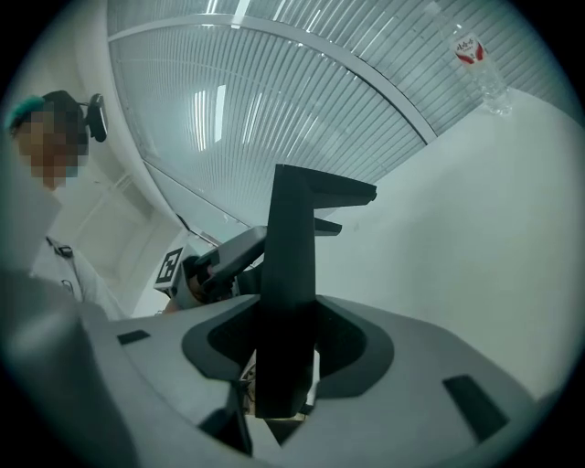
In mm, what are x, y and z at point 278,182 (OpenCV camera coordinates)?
(-13, -43, 119)

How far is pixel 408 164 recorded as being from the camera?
29.7 cm

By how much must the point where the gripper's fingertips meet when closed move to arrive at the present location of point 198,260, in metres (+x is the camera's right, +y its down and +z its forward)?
(-0.109, -0.016, 0.042)

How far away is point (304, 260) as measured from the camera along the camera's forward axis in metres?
0.104

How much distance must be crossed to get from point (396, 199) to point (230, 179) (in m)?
0.714

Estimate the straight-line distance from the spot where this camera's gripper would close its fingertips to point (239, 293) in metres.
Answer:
0.116

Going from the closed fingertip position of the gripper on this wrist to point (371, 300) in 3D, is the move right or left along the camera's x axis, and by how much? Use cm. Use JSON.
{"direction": "right", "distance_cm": 15.4}

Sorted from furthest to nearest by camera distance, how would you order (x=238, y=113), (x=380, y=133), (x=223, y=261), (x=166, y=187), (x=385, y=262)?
1. (x=166, y=187)
2. (x=238, y=113)
3. (x=380, y=133)
4. (x=385, y=262)
5. (x=223, y=261)

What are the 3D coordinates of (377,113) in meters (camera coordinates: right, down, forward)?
(0.221, -0.305, 0.261)

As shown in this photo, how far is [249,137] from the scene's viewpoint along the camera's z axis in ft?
1.477

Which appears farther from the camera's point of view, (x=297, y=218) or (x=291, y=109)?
(x=291, y=109)

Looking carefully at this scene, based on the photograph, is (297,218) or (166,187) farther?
(166,187)

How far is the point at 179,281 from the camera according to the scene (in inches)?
5.19

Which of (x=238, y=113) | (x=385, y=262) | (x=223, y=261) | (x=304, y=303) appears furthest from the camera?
(x=238, y=113)

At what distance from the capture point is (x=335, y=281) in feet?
1.134

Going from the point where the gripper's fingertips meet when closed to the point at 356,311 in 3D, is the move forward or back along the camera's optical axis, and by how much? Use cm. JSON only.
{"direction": "back", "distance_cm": 3.3}

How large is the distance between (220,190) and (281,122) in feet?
1.853

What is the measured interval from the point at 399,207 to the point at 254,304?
340mm

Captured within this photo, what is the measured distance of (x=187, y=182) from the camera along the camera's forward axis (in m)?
0.807

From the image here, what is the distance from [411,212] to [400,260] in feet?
0.349

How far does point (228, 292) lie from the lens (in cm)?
16.5

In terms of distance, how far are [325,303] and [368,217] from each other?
341mm

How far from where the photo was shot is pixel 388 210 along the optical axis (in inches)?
11.69

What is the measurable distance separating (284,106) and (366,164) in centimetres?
31.3

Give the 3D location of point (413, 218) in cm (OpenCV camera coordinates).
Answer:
(23.7, -2.4, 22.1)

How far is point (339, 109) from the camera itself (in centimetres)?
29.2
